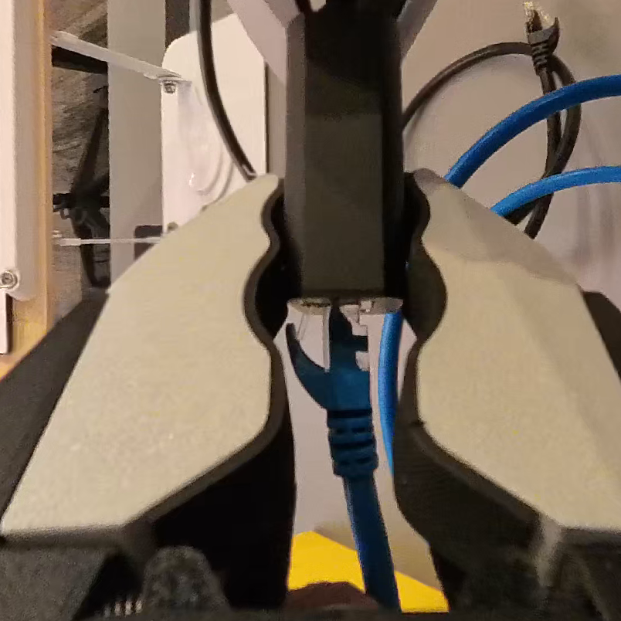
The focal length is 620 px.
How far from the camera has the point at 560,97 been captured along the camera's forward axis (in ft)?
0.55

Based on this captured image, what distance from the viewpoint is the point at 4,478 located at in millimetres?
72

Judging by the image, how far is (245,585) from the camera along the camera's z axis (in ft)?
0.28

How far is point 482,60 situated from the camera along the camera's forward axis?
0.32 metres

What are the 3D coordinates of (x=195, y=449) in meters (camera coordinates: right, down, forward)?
(-0.013, 0.015, 0.073)

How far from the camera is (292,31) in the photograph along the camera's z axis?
0.11m

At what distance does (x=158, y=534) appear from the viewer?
68 millimetres

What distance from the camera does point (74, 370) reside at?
8.4 cm

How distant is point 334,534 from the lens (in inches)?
18.26

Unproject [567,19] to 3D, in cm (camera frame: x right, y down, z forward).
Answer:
(12.7, -14.4, 28.2)

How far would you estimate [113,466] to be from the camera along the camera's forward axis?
73 millimetres

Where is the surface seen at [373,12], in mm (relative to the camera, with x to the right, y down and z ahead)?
(12, -54, 104)
